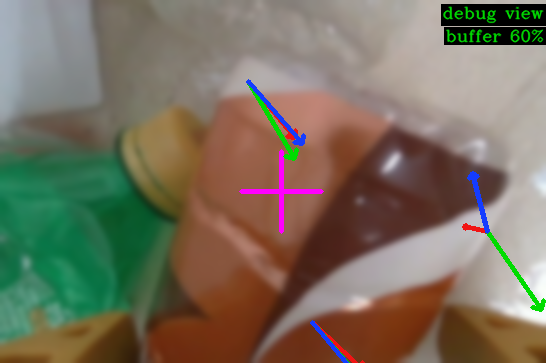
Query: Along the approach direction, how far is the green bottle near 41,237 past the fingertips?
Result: ~1.9 cm
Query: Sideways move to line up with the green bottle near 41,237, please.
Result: left by 6.8 cm
